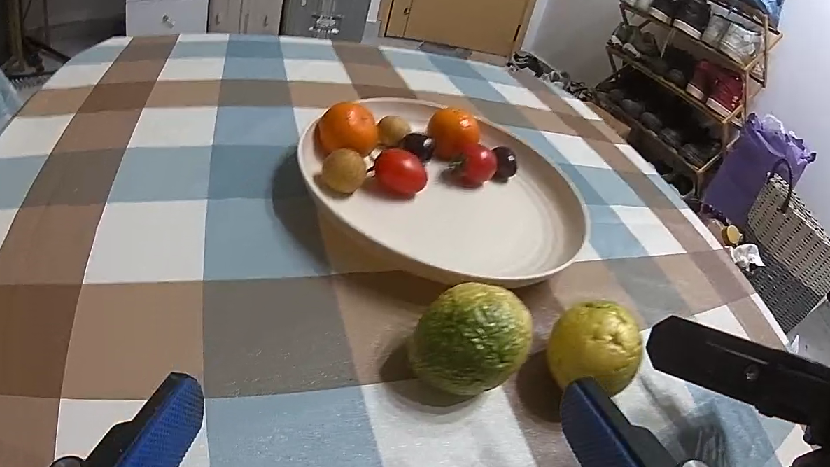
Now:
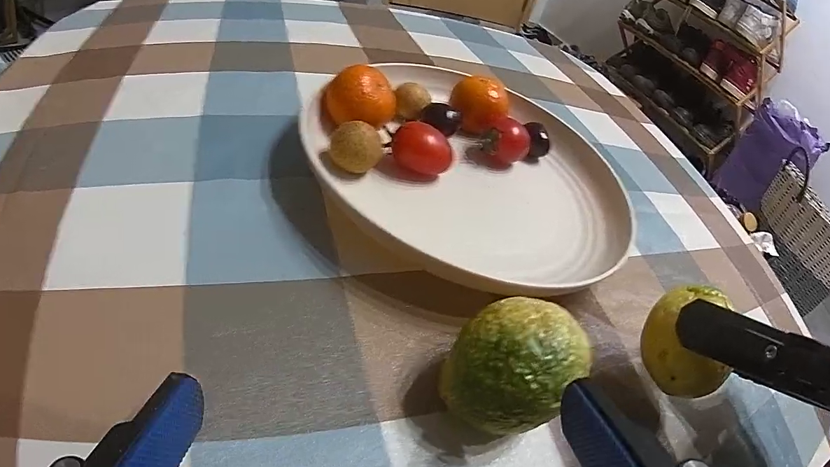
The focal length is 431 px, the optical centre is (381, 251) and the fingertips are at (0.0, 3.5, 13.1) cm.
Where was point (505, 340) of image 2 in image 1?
[456, 311]
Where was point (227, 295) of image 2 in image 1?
[238, 288]
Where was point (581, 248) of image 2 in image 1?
[542, 251]
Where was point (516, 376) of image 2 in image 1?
[465, 339]
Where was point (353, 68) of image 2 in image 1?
[341, 105]
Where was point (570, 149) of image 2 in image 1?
[535, 169]
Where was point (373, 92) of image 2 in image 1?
[358, 124]
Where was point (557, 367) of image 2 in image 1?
[499, 333]
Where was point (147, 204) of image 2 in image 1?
[169, 217]
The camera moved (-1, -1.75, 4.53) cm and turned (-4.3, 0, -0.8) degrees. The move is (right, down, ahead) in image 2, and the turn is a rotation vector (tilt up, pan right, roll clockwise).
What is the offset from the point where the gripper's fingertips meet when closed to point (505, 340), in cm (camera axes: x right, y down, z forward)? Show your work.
In image 1: (456, 311)
Lens distortion: small
Without the rotation = (456, 311) rotated by (4.3, 0, 0.8) degrees = (455, 279)
Parallax in y = 279 - 340 = -61 px
Pixels from centre = 279 - 251 = 28 px
Depth = (focal length * move down - pixels from centre * move ahead) / parallax = (431 * (-1.75) - 28 * 4.53) / (-61) = (-754.25 - 126.84) / (-61) = -881.09 / (-61) = 14.4 cm
Right of the camera ≈ 4.3 cm
Down from the camera ≈ 3.1 cm
From the fingertips = (right, down, depth) - fingertips = (4.3, 3.1, 14.4) - (0.0, 3.5, 13.1) = (4.3, -0.4, 1.3) cm
Between the fingers? maybe
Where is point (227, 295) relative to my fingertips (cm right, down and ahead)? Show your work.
In image 1: (238, 288)
Lens distortion: small
Without the rotation = (238, 288) rotated by (4.3, 0, 0.8) degrees = (238, 254)
Parallax in y = 254 - 295 = -41 px
Pixels from centre = 254 - 251 = 3 px
Depth = (focal length * move down - pixels from centre * move ahead) / parallax = (431 * (-1.75) - 3 * 4.53) / (-41) = (-754.25 - 13.59) / (-41) = -767.84 / (-41) = 18.7 cm
Right of the camera ≈ -7.0 cm
Down from the camera ≈ 2.0 cm
From the fingertips = (right, down, depth) - fingertips = (-7.0, 2.0, 18.7) - (0.0, 3.5, 13.1) = (-7.0, -1.5, 5.6) cm
Between the fingers? no
